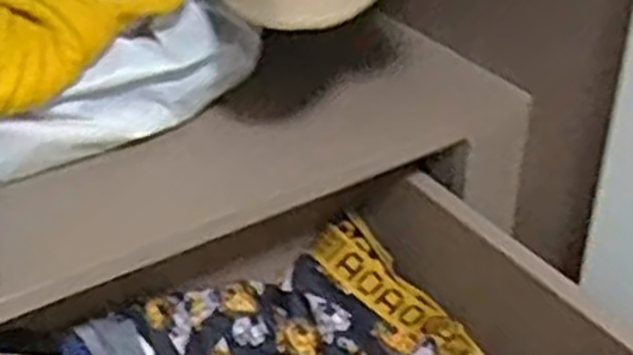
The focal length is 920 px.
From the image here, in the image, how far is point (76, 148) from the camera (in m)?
0.64

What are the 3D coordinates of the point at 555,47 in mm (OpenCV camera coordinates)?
(156, -85, 643)

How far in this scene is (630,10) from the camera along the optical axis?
0.59 m

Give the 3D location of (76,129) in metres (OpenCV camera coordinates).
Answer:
(-0.165, -0.033, 0.624)

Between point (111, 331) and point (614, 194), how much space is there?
370 millimetres

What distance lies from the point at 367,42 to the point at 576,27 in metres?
0.15

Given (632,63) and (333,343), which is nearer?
(632,63)

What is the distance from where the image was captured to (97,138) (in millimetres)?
642

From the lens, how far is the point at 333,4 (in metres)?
0.53

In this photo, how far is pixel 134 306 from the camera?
0.69 meters

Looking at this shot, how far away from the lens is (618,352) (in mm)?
588

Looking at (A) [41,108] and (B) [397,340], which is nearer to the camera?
(A) [41,108]

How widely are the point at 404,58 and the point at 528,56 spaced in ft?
0.30

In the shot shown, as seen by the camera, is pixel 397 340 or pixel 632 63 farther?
pixel 397 340

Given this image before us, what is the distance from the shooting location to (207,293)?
28.92 inches

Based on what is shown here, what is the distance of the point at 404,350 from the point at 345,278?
0.08 m

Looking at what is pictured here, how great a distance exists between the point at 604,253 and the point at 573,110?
0.10 metres

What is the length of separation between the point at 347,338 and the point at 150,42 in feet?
0.89

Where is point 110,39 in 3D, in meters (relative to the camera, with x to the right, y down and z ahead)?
(-0.138, -0.091, 0.613)

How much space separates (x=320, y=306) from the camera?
738 millimetres

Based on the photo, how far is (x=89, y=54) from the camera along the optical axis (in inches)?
23.52
